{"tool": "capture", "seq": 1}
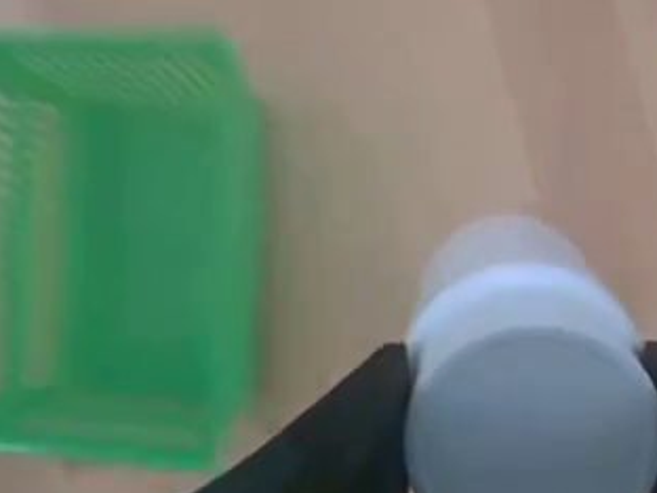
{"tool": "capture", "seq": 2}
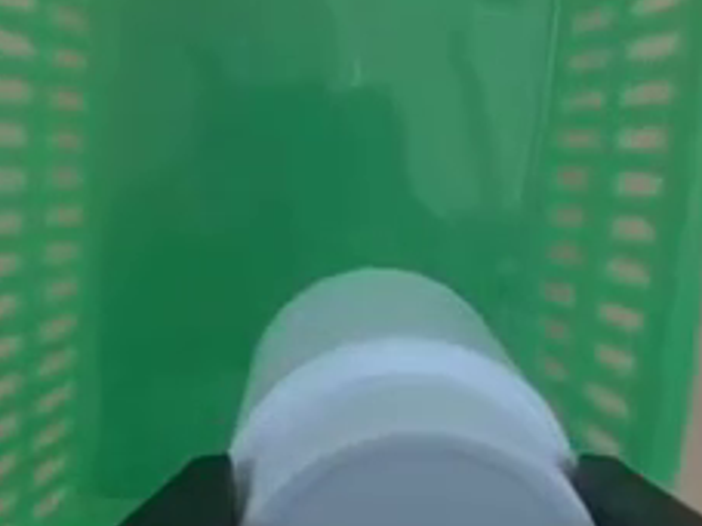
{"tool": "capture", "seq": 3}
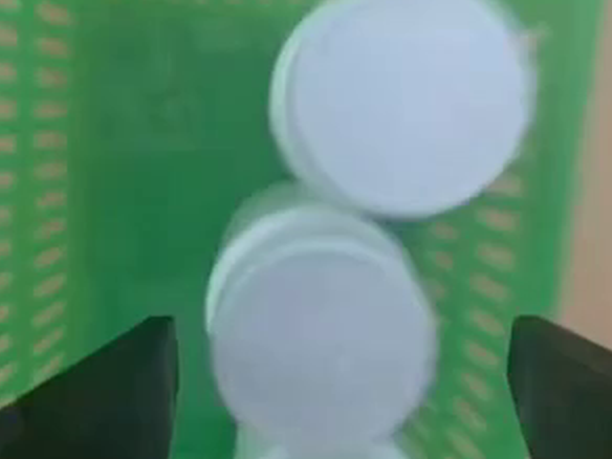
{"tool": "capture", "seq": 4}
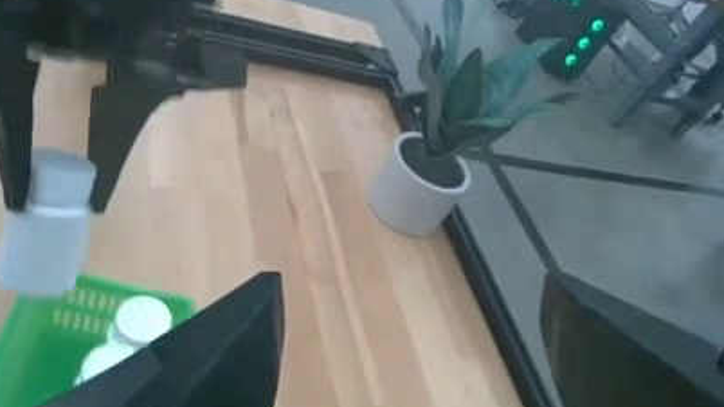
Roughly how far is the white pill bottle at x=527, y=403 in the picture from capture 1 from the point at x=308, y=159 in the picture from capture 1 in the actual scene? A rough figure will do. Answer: Approximately 22 cm.
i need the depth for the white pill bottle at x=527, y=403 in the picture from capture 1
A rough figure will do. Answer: Approximately 8 cm.
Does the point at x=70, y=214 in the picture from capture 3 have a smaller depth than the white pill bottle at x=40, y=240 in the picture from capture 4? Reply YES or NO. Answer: YES.
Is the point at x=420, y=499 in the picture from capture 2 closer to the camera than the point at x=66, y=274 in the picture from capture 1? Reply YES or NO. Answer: YES.
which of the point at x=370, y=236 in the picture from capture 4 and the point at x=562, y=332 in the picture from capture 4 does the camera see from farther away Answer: The point at x=370, y=236 in the picture from capture 4.
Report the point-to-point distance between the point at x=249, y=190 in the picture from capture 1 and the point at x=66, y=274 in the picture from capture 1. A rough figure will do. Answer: Approximately 10 cm.
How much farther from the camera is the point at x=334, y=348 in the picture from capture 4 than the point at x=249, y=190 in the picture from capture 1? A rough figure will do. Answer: 23 cm.
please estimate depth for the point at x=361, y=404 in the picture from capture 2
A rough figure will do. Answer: Approximately 9 cm.
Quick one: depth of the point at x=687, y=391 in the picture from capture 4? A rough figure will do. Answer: Approximately 6 cm.
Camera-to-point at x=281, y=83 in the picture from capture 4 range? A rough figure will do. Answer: Approximately 77 cm.
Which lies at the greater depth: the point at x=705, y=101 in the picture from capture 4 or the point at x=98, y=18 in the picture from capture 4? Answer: The point at x=705, y=101 in the picture from capture 4.
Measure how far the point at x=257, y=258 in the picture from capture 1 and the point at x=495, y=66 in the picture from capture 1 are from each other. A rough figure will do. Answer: Approximately 13 cm.
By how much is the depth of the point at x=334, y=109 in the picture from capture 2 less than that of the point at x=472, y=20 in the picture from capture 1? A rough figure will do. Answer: 8 cm.
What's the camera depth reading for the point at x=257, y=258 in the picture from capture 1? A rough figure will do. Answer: Approximately 30 cm.
